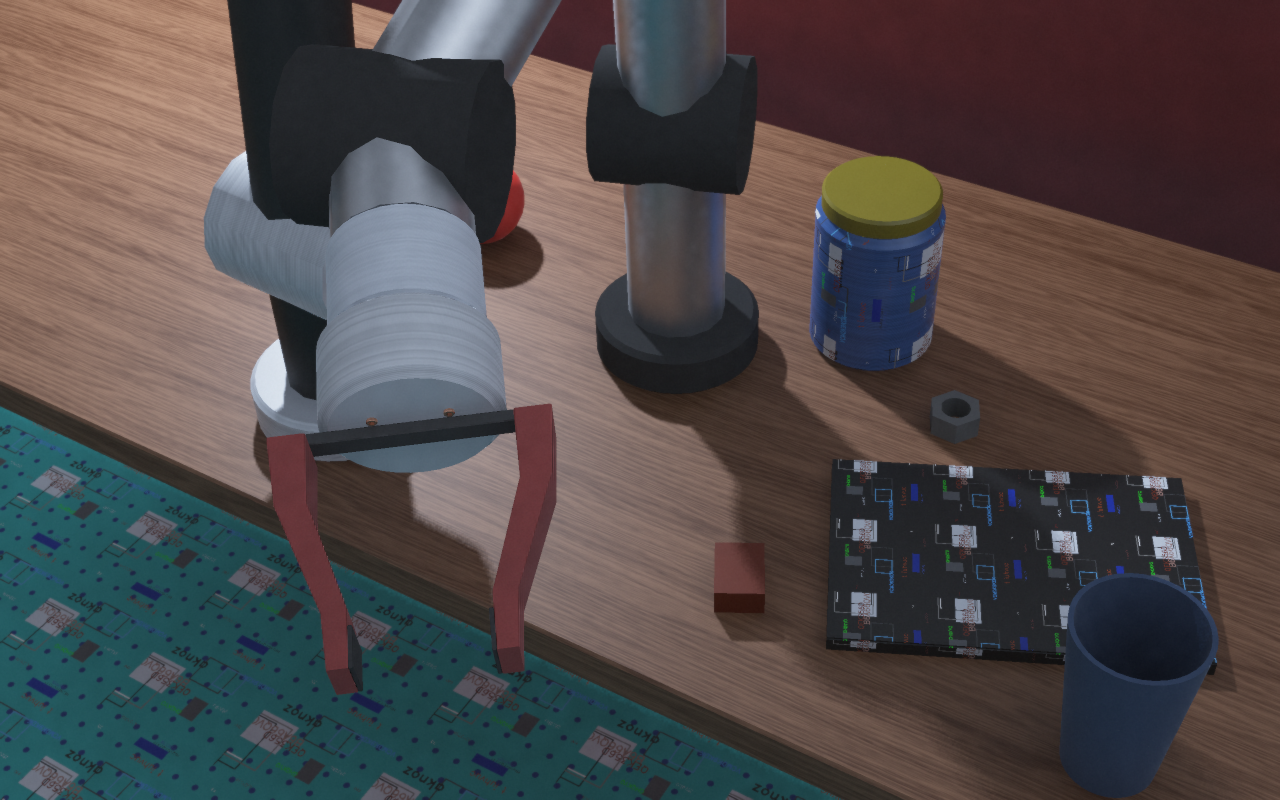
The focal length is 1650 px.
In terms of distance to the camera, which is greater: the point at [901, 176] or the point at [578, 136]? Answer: Comparing how far the point at [901, 176] and the point at [578, 136] are from the camera, the farther is the point at [578, 136].
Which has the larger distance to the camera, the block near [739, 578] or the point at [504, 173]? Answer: Of the block near [739, 578] and the point at [504, 173], the one sitting further away is the block near [739, 578].
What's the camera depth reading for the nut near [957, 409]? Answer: The distance between the lens and the nut near [957, 409] is 114.5 centimeters.
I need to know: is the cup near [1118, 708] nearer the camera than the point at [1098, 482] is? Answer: Yes
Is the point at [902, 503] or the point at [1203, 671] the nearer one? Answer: Of the point at [902, 503] and the point at [1203, 671], the shallower in depth is the point at [1203, 671].
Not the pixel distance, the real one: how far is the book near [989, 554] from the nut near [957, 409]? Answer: Straight-line distance, the book near [989, 554] to the nut near [957, 409]: 14.0 centimeters.
